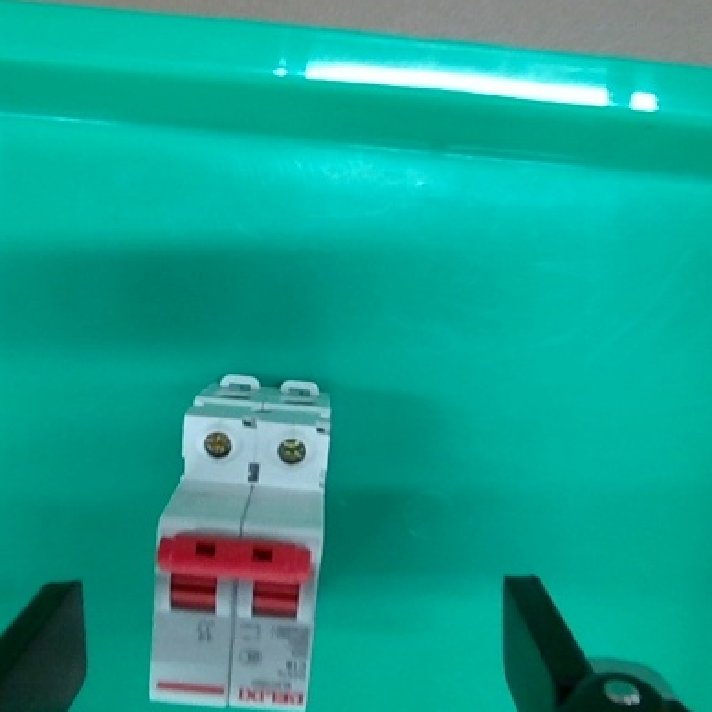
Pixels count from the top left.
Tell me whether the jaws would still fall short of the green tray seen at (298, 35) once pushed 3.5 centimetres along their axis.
Nope.
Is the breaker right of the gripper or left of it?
Left.
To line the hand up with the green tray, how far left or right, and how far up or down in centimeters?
0.1 centimetres right / 12.8 centimetres up.
